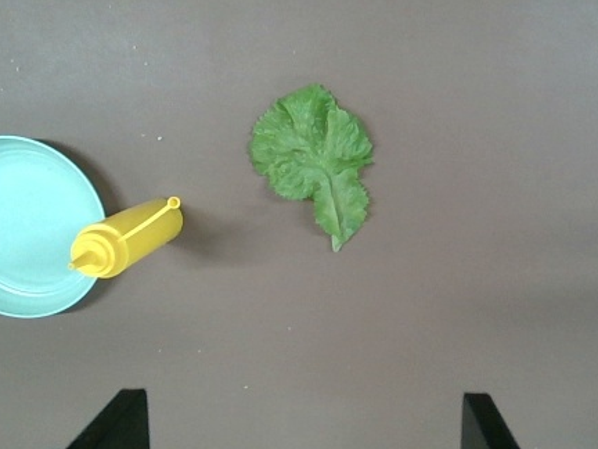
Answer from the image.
check: width of the lettuce leaf < 8.7 inches?
Answer: Yes
i need the depth for the lettuce leaf
Give it in inches. No need to be exact. Just the number.
Answer: 22
